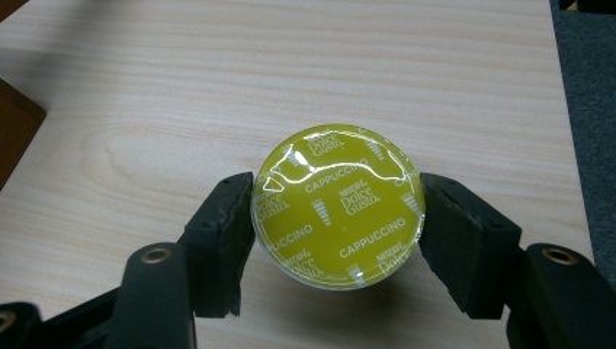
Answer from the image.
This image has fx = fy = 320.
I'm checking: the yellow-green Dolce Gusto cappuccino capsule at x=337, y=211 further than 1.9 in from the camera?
Yep.
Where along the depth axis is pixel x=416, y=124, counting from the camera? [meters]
Roughly 0.147 m from the viewpoint.
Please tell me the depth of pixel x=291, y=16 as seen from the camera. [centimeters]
Pixel x=291, y=16 sits about 18.1 cm away.
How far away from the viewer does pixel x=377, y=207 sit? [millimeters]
82 mm from the camera.
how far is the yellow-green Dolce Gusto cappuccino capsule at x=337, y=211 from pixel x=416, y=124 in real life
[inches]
Close to 3.3 in.
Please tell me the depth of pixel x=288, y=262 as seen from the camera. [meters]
I'd estimate 0.080 m.
